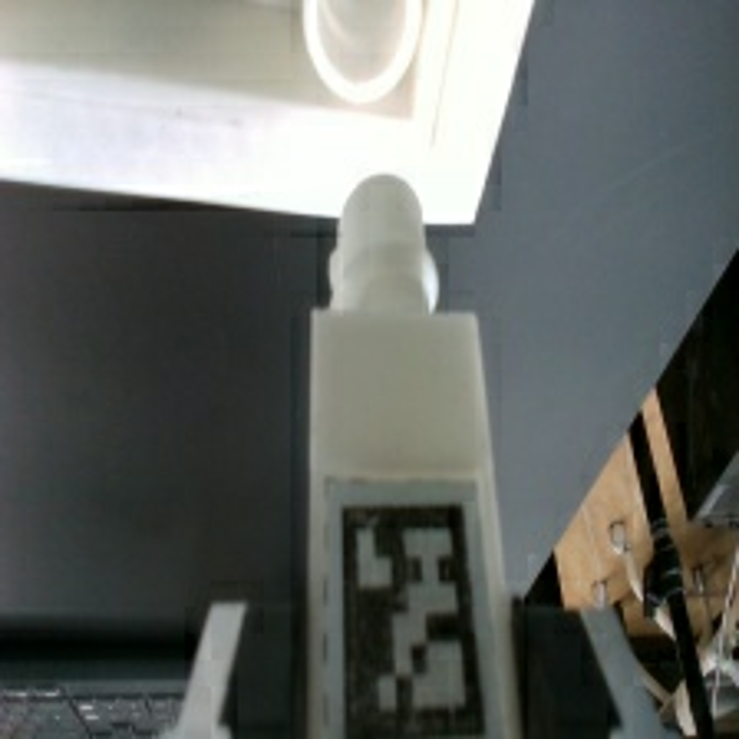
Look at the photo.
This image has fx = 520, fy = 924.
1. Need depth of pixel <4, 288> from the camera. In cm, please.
Approx. 23.0 centimeters
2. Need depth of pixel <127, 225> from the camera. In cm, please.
Approx. 21.8 centimeters
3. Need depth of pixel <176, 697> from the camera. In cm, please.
Approx. 45.0 centimeters
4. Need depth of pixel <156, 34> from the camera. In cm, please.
Approx. 16.1 centimeters
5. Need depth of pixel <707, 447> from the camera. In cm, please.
Approx. 101.0 centimeters
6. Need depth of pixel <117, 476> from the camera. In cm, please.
Approx. 31.1 centimeters
